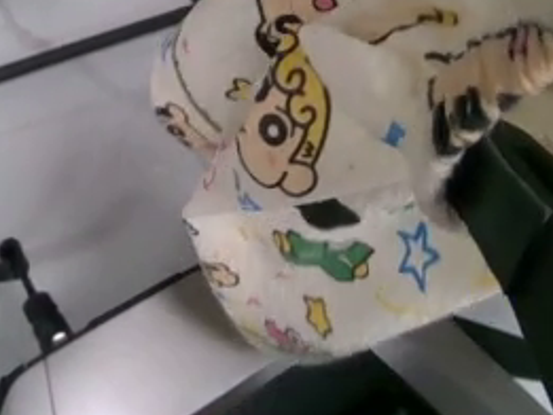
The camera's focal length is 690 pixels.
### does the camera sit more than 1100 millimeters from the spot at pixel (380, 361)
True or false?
false

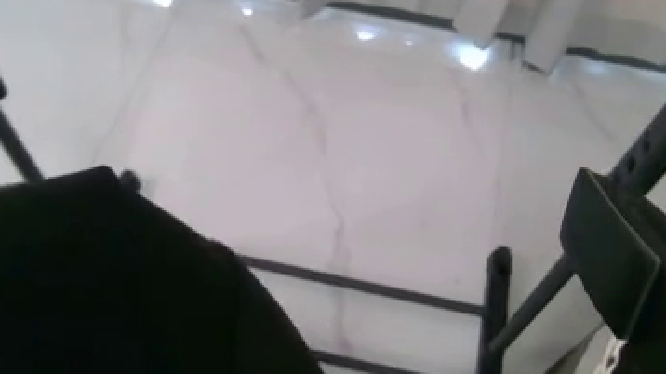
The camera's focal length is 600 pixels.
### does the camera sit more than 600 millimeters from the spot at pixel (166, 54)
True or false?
true

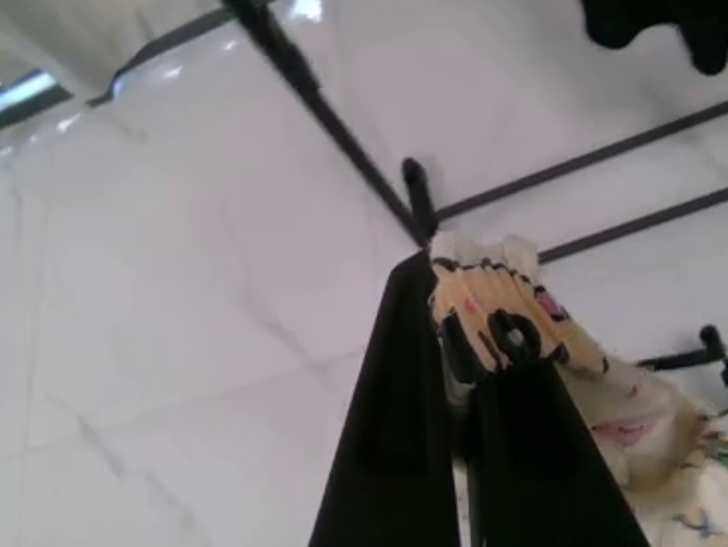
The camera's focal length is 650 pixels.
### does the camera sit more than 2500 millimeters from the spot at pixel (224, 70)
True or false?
false

